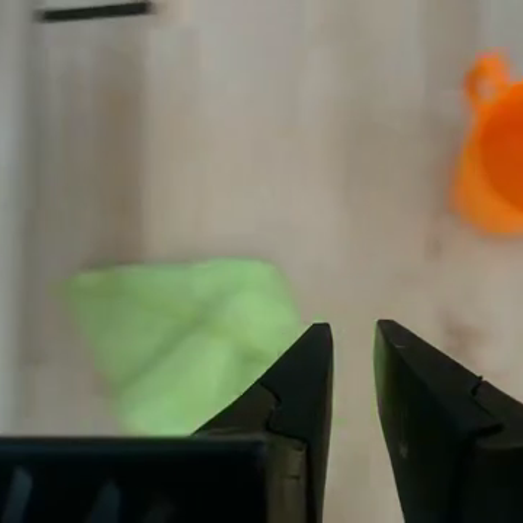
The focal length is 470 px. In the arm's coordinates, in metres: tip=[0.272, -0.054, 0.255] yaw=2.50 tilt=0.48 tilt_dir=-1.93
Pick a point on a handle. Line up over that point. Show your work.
Handle: at (485, 79)
Where the gripper would land: (368, 328)
Offset right in the picture ≈ 0.082 m
Offset up in the picture ≈ 0.165 m
Picture right, in the arm's axes = (cos(yaw), sin(yaw)) = (cos(2.50), sin(2.50)) = (-0.801, 0.598)
Picture up, in the arm's axes = (-sin(yaw), cos(yaw)) = (-0.598, -0.801)
Move = offset right · picture right + offset up · picture up = 0.082 · (-0.801, 0.598) + 0.165 · (-0.598, -0.801) = (-0.164, -0.083) m
Goal = tip + move = (0.272, -0.054) + (-0.164, -0.083) = (0.108, -0.137) m
Length of the move = √((-0.164)² + (-0.083)²) = 0.184 m
Lined up to begin with (within 0.02 m)? 0.184 ≥ 0.02, so no
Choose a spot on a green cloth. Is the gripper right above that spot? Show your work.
Green cloth: at (189, 324)
Where the gripper would land: (368, 328)
Offset right in the picture ≈ -0.142 m
Offset up in the picture ≈ 0.003 m
Picture right, in the arm's axes = (cos(yaw), sin(yaw)) = (cos(2.50), sin(2.50)) = (-0.801, 0.598)
Picture up, in the arm's axes = (-sin(yaw), cos(yaw)) = (-0.598, -0.801)
Move = offset right · picture right + offset up · picture up = -0.142 · (-0.801, 0.598) + 0.003 · (-0.598, -0.801) = (0.112, -0.087) m
Goal = tip + move = (0.272, -0.054) + (0.112, -0.087) = (0.384, -0.141) m
Length of the move = √(0.112² + (-0.087)²) = 0.142 m
Lined up (within 0.02 m)? 0.142 ≥ 0.02, so no
